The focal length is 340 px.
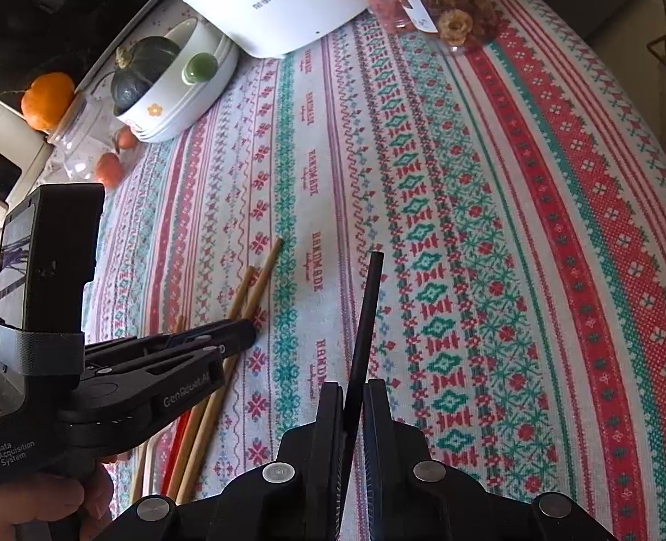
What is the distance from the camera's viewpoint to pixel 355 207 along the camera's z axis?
246 mm

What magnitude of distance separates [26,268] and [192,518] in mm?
107

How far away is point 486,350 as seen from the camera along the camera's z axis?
0.167 meters

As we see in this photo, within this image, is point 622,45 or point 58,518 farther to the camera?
point 622,45

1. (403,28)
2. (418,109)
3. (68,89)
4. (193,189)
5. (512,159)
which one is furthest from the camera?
(68,89)

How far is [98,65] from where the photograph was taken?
498 mm

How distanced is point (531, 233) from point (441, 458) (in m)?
0.112

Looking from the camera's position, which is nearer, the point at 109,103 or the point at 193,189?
the point at 193,189

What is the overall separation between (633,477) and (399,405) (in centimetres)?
11.3

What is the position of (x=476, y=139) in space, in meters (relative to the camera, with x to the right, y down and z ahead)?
(0.082, -0.076, 0.213)

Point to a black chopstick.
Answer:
[367,320]

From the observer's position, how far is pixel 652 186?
14.1 centimetres

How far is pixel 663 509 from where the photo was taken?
9.1 centimetres

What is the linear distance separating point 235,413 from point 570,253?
8.27 inches

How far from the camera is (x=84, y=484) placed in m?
0.138

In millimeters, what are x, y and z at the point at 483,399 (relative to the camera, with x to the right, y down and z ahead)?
(65, 56, 159)

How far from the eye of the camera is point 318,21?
0.315 meters

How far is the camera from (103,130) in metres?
0.481
